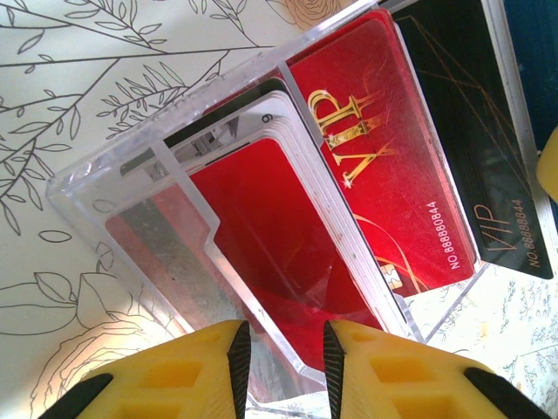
The black VIP card at (446, 35) would end up on which side, right or left, if the picture were turned through 360°?
[A] right
[B] left

A

Which way would a fan aimed from the red card at (355, 82) at the black VIP card at (446, 35) push the air, right or left as seen by the camera?
[A] right
[B] left

A

